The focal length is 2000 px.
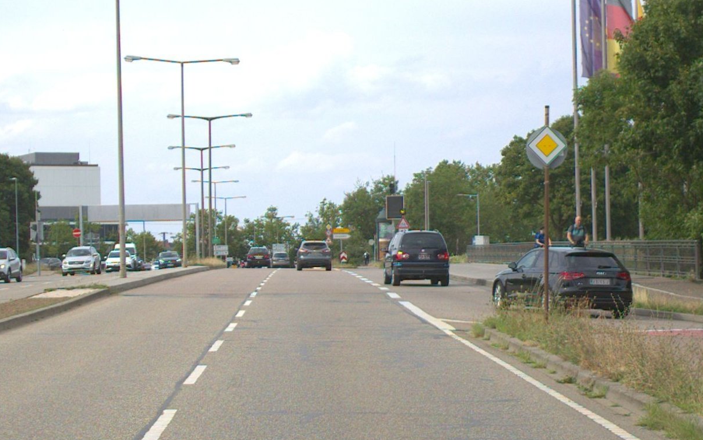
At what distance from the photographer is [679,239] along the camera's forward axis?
5722cm

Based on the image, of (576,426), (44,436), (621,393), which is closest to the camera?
(44,436)

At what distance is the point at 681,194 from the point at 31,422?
44.1 meters

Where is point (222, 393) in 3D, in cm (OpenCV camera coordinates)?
(-124, 164, 1906)

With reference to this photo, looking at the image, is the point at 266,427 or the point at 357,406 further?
the point at 357,406

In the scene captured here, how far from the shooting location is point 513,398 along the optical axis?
61.5 ft

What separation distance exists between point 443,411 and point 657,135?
115 ft

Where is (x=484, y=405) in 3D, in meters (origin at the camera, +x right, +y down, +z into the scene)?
(1.19, 1.64, 17.85)

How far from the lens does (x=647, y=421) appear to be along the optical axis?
16.6 m

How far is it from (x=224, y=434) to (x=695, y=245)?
134 ft

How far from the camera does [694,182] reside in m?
56.3

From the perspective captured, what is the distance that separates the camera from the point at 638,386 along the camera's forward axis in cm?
1843

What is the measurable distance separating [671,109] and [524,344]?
81.6 ft

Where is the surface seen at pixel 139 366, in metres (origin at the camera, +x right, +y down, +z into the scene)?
(-2.44, 1.66, 22.82)

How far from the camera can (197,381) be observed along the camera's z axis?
20476 millimetres

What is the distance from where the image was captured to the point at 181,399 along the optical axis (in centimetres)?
1823

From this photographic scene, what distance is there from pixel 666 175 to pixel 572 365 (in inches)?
1566

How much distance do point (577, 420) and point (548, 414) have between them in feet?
1.87

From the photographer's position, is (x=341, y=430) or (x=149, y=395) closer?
(x=341, y=430)

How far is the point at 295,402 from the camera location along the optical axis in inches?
710

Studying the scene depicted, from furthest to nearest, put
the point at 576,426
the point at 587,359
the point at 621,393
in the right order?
the point at 587,359, the point at 621,393, the point at 576,426

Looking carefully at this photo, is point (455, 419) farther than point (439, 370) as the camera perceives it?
No

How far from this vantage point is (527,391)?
1941cm
